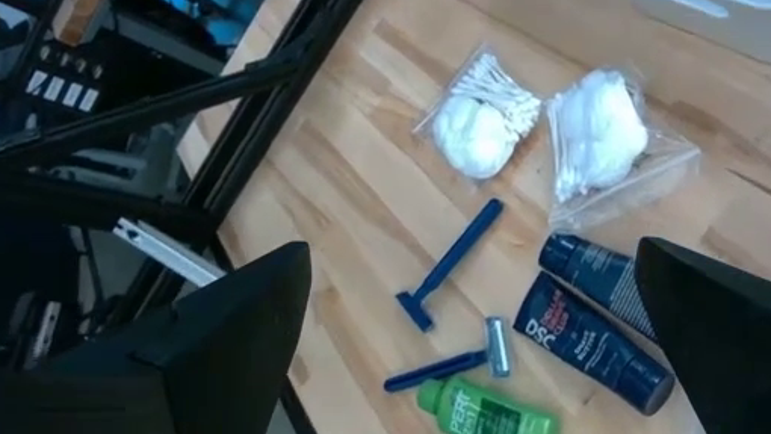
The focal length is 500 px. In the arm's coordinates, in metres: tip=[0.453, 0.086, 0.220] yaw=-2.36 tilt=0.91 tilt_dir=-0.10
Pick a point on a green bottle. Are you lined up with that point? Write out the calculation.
Green bottle: at (478, 413)
Where the gripper would land if lowered vertically: (711, 309)
Offset right in the picture ≈ -0.136 m
Offset up in the picture ≈ -0.061 m
Picture right, in the arm's axes = (cos(yaw), sin(yaw)) = (cos(-2.36), sin(-2.36)) = (-0.710, -0.704)
Picture up, in the arm's axes = (-sin(yaw), cos(yaw)) = (0.704, -0.710)
Move = offset right * picture right + offset up * picture up = -0.136 * (-0.710, -0.704) + (-0.061) * (0.704, -0.710) = (0.054, 0.139) m
Goal = tip + move = (0.453, 0.086) + (0.054, 0.139) = (0.507, 0.225) m
Length of the move = sqrt(0.054^2 + 0.139^2) = 0.149 m
Lined up (within 0.02 m)? 0.149 >= 0.02, so no
